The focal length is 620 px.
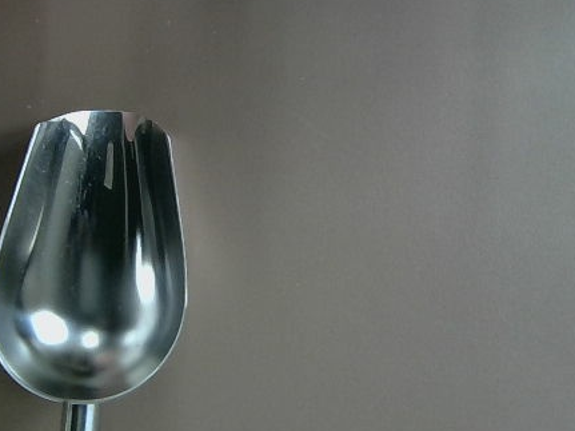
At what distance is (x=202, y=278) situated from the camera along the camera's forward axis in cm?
34.3

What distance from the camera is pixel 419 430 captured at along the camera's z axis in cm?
36.1

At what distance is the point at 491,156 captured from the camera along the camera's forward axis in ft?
1.157

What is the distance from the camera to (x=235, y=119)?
1.107 feet

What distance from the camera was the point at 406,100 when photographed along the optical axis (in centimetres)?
34.5

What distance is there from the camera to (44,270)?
0.305 metres

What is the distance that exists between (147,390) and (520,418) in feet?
0.694

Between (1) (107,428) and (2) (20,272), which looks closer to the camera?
(2) (20,272)

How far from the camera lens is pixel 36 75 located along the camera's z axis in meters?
0.325

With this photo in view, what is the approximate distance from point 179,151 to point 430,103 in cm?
14.2

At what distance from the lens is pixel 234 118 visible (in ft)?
1.107

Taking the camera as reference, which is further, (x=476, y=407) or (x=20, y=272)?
(x=476, y=407)

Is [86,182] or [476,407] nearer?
[86,182]

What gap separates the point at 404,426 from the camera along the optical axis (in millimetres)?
360

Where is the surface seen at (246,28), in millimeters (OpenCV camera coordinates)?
(-23, -103, 334)

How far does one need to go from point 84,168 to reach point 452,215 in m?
0.203

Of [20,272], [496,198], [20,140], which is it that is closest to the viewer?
[20,272]

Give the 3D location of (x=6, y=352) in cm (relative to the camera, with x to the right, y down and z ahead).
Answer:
(-13.6, 6.7, 29.4)

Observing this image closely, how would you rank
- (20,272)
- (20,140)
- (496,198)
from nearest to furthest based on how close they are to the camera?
(20,272), (20,140), (496,198)

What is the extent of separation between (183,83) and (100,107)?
0.047 metres

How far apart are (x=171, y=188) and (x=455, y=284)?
16.8cm

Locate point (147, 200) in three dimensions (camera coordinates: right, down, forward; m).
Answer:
(-0.073, -0.008, 0.316)

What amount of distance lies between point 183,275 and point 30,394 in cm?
11.9
